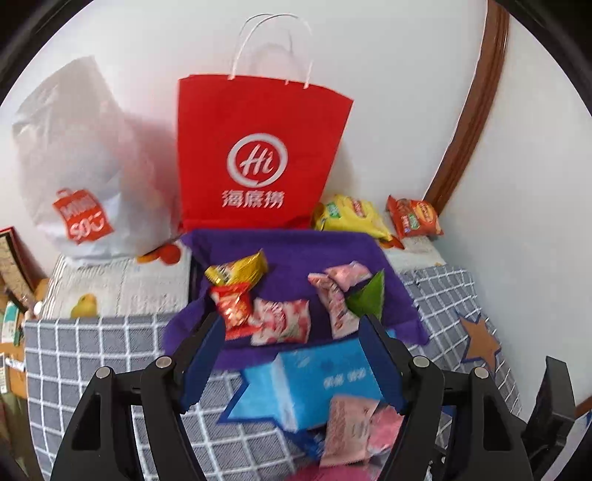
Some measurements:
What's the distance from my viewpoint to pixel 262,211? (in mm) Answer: about 365 mm
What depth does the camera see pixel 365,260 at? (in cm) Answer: about 41.9 cm
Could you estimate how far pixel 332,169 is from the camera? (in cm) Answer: about 48.3 cm
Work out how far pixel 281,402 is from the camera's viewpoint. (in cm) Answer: about 21.7 cm
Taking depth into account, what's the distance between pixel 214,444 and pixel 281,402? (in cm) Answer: about 9.5 cm
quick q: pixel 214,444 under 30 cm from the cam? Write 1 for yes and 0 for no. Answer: 1
